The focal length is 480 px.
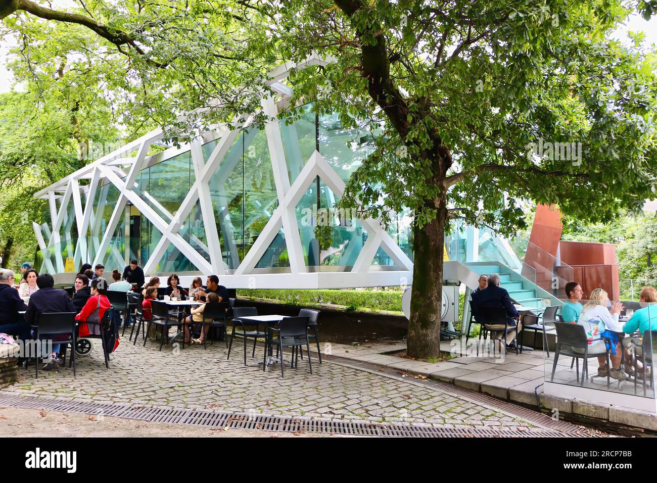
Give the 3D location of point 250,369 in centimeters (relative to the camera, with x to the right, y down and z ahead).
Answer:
(-129, 213, 792)

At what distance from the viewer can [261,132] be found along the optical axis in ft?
39.8

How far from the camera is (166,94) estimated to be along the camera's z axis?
1809 centimetres

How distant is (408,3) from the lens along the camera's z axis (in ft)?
19.4

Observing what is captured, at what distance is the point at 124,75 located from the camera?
39.2ft

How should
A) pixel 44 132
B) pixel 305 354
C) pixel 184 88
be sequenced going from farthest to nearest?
pixel 44 132, pixel 184 88, pixel 305 354

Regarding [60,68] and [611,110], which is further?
[60,68]

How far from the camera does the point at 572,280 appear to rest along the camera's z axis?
40.9ft

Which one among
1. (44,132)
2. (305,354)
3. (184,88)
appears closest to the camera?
(305,354)

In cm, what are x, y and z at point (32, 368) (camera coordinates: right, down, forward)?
(-472, 202, 761)

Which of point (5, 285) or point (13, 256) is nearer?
point (5, 285)

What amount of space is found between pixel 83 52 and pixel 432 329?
11.9 meters

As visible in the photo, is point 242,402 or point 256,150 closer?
point 242,402

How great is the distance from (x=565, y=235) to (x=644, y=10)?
75.4 ft

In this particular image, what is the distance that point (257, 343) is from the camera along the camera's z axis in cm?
1102

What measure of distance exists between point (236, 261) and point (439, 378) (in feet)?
23.0

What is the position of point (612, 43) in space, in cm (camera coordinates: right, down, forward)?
(417, -291, 700)

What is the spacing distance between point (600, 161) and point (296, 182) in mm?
6283

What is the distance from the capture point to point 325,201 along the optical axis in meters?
10.9

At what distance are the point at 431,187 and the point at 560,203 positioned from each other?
244 centimetres

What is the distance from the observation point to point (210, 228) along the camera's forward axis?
533 inches

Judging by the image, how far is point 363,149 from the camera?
11219 mm

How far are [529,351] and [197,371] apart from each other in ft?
22.1
